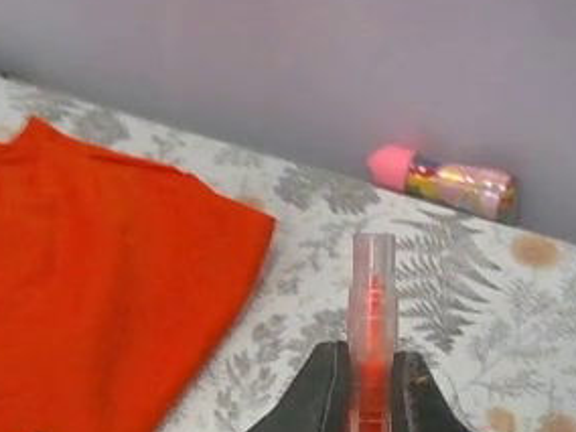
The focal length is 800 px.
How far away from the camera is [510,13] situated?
0.60 metres

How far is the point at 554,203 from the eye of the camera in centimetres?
68.0

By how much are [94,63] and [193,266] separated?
0.32 metres

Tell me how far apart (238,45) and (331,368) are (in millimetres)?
621

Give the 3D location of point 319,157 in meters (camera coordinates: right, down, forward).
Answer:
(0.031, -0.055, 0.756)

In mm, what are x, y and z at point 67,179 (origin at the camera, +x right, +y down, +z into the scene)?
(-160, -26, 610)

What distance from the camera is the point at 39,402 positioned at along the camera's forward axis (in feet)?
1.57

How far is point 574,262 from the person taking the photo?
0.62 meters

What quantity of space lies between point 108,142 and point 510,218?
360 millimetres

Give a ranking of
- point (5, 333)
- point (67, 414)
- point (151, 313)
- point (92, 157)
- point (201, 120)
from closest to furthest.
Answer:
point (67, 414) → point (5, 333) → point (151, 313) → point (92, 157) → point (201, 120)

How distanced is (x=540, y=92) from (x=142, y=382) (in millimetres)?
376

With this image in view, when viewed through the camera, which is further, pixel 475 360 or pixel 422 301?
pixel 422 301

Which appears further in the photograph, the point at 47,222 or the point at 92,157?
the point at 92,157

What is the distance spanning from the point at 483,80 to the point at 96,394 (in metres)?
0.38

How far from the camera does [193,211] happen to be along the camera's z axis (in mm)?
611

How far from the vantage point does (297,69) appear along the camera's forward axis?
711mm

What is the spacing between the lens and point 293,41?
0.70m

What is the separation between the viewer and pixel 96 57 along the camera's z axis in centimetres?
80.2

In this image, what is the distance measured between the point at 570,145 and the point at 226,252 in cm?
29.5

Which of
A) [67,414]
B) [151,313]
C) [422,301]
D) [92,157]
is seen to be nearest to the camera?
[67,414]

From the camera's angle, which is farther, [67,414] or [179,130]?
[179,130]

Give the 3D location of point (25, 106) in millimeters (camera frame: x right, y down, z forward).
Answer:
(-241, -100, 774)

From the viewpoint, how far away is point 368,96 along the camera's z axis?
0.70 meters
